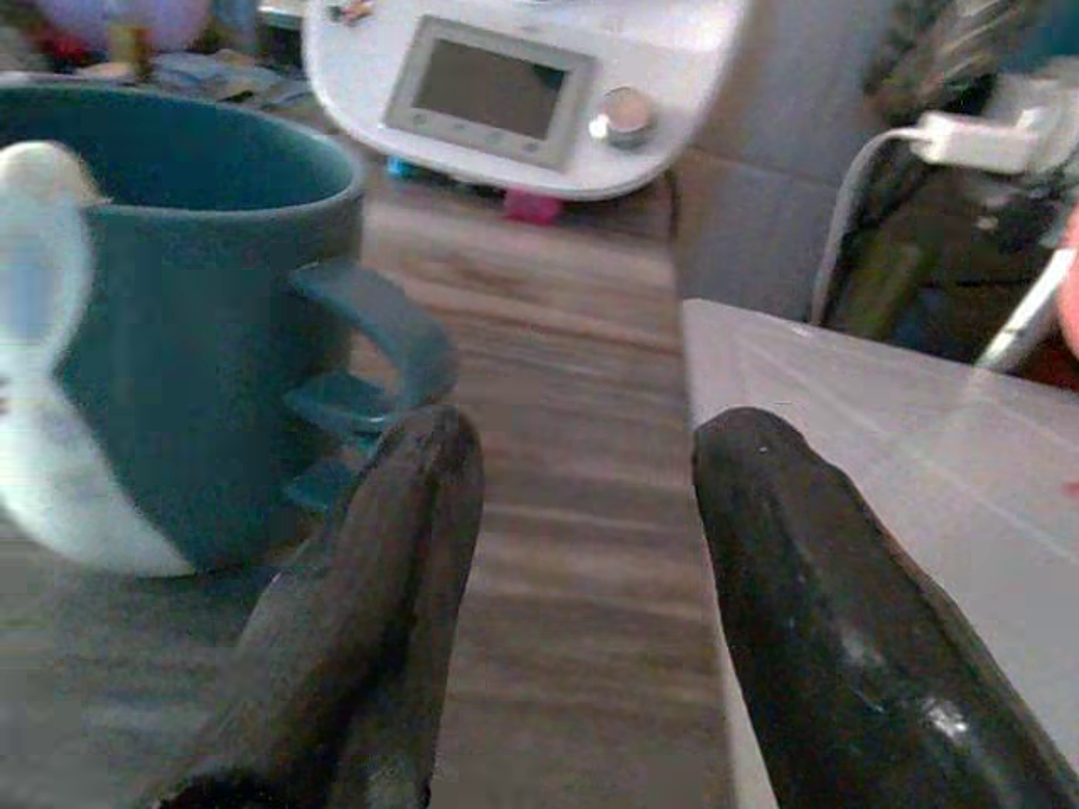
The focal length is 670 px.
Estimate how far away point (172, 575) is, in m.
0.162
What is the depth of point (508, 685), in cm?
15.8
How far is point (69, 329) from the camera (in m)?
0.115
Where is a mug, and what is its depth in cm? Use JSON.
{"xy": [181, 403], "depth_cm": 12.8}
